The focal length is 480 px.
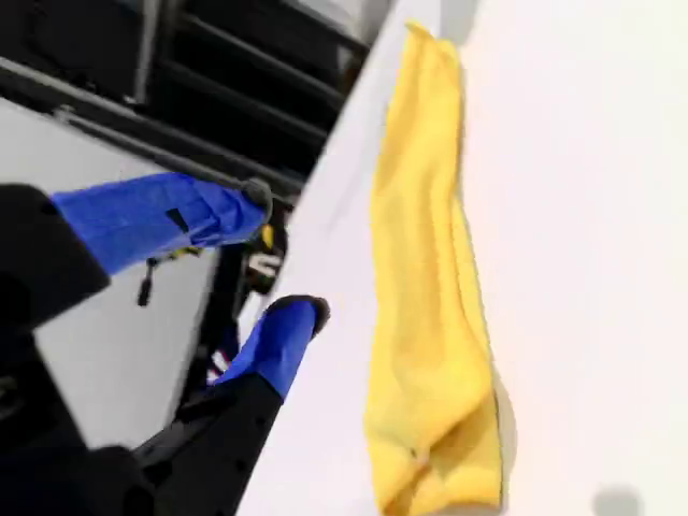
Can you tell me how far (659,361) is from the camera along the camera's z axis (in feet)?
0.55

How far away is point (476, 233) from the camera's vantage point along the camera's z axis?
0.912 ft

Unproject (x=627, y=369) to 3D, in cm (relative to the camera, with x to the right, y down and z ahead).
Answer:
(10.2, 4.1, 17.7)

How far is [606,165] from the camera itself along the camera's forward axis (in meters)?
0.21

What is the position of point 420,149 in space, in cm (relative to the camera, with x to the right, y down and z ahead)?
(4.8, -7.0, 31.7)

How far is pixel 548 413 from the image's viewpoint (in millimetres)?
201

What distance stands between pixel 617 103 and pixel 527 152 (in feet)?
0.17

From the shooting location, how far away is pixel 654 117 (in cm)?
19.1

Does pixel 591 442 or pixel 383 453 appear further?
pixel 383 453

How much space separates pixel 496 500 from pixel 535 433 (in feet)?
0.11

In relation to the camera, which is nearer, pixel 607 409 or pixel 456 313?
pixel 607 409

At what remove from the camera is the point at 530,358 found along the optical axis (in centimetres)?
21.7

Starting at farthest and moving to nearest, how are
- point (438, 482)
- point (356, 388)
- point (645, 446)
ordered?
point (356, 388) → point (438, 482) → point (645, 446)

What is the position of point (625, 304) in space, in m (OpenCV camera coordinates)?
(0.104, 0.018, 0.183)

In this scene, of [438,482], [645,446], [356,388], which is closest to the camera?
[645,446]

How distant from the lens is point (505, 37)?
0.988 feet

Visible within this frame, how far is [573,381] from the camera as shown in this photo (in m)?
0.20

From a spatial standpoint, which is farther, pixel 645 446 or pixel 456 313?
pixel 456 313

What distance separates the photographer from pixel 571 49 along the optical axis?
0.24 m

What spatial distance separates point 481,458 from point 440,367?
1.85 inches

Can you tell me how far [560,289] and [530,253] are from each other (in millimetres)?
28

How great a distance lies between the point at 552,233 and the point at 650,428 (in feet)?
0.30

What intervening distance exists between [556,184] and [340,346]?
0.22 meters
